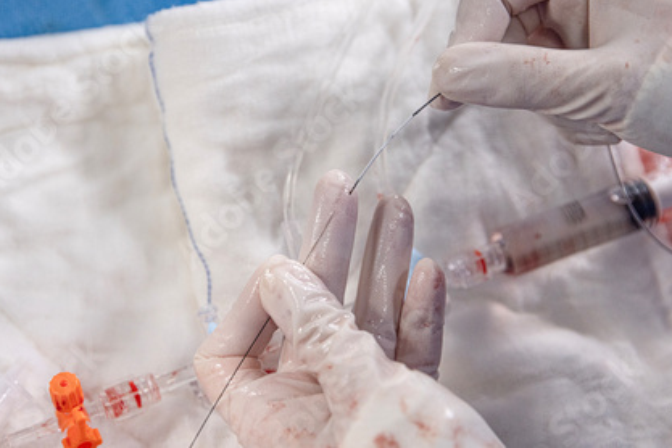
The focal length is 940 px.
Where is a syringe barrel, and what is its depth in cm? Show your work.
Position in the image: (576, 226)
Edge pixels: (506, 252), (653, 197)
Size in pixels = sqrt((653 - 506)^2 + (252 - 197)^2) = 157 px
Real size ≈ 6.3 cm
Distance from the camera = focal length * real size / size in pixels = 940 * 6.3 / 157 = 37.7 cm
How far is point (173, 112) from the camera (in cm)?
38.9
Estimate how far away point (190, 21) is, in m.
0.397
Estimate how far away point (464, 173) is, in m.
0.389
